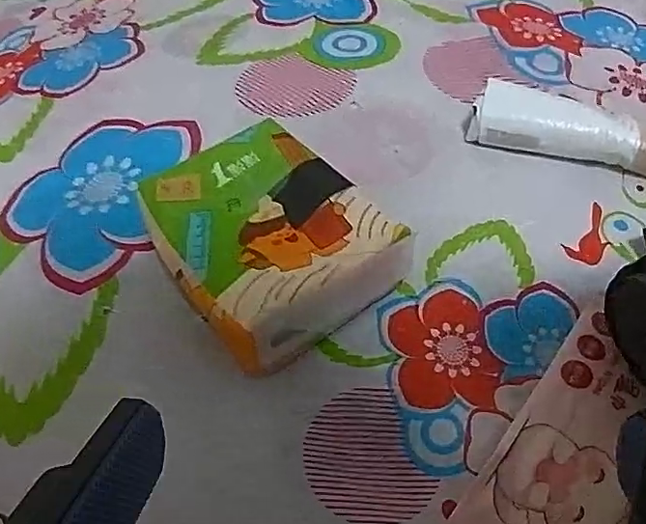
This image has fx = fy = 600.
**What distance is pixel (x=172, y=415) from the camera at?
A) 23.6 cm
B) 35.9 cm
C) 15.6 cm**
C) 15.6 cm

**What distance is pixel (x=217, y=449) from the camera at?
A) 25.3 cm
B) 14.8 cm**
B) 14.8 cm

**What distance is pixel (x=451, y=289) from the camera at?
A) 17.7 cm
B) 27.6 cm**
A) 17.7 cm

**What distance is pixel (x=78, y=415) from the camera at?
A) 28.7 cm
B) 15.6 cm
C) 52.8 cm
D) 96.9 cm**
B) 15.6 cm

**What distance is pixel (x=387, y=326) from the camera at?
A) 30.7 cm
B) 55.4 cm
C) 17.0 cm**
C) 17.0 cm

